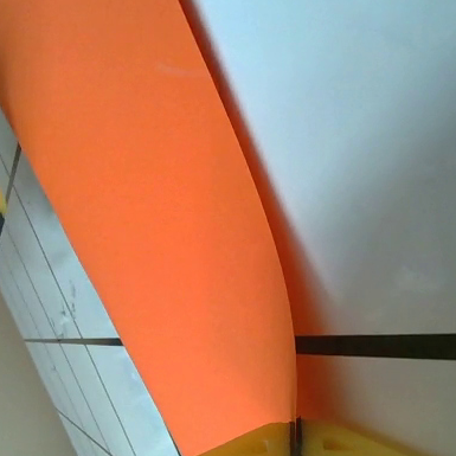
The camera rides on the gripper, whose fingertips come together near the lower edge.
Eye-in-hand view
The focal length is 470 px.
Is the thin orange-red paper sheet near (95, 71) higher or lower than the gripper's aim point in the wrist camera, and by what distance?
0.067 m up

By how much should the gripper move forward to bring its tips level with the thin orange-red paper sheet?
0.047 m

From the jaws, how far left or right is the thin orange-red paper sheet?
0.046 m left

